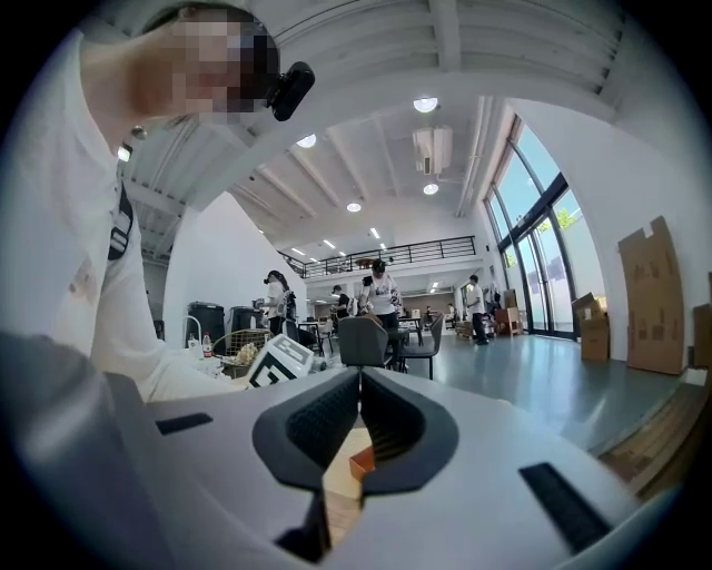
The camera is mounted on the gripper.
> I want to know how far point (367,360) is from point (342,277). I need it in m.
~6.04 meters.
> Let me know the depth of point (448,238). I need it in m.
~6.21 meters.
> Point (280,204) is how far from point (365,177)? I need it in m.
~3.78 meters.
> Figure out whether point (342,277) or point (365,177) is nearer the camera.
Point (365,177).
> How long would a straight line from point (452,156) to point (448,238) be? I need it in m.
~3.09 meters.
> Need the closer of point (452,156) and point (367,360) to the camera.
Point (367,360).
